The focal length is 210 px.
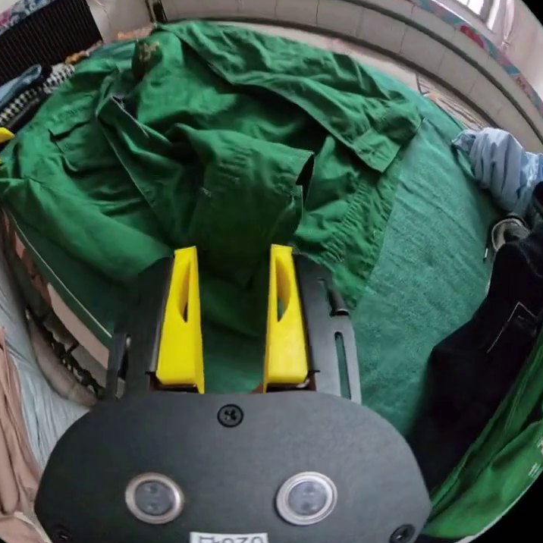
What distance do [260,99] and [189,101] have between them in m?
0.12

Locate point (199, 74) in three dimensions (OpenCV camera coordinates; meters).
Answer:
(-0.124, -0.376, 0.283)

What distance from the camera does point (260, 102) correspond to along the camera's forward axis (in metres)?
0.29

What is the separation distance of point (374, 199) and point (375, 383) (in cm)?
22.4

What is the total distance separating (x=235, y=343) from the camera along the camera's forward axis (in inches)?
8.13

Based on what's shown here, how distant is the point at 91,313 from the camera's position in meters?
0.20

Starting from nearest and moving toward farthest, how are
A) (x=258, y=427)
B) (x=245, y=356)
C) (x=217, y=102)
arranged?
(x=258, y=427) < (x=245, y=356) < (x=217, y=102)

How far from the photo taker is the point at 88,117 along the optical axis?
23.9cm

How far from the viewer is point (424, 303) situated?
9.69 inches

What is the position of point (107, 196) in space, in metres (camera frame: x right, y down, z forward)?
(-0.221, -0.101, 0.221)

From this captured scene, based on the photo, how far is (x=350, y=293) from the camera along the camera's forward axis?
0.23 metres

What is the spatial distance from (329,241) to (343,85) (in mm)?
337

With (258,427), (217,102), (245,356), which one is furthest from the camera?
(217,102)

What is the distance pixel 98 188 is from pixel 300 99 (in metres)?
0.33

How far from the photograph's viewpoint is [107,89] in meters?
0.23

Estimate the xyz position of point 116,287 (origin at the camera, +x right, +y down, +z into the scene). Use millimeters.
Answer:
(-179, 22, 206)

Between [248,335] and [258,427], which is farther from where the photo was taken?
[248,335]

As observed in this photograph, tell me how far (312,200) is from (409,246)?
0.15m

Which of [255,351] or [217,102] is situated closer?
[255,351]

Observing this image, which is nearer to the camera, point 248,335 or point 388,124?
point 248,335

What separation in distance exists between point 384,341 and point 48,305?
0.49m

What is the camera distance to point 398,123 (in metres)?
0.29

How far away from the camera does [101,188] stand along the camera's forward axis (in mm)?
221
